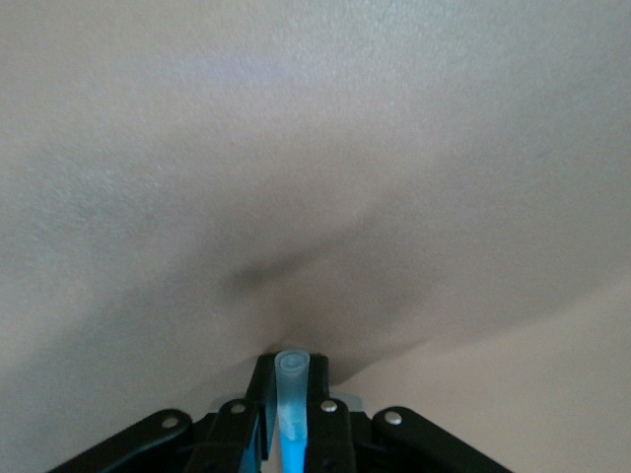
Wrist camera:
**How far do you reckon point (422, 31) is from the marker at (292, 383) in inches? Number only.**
5.3

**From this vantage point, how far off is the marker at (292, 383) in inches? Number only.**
5.9

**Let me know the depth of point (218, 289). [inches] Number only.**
5.9

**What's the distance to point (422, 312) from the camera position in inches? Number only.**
6.2

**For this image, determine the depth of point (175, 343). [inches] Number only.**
6.2

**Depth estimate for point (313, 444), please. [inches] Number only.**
3.6

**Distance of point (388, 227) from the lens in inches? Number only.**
5.7

